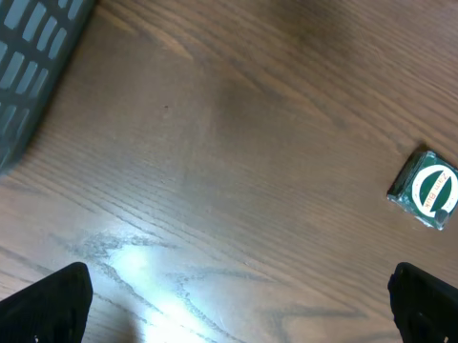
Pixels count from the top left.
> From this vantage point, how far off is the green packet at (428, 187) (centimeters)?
~32.6 centimeters
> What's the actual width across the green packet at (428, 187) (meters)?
~0.068 meters
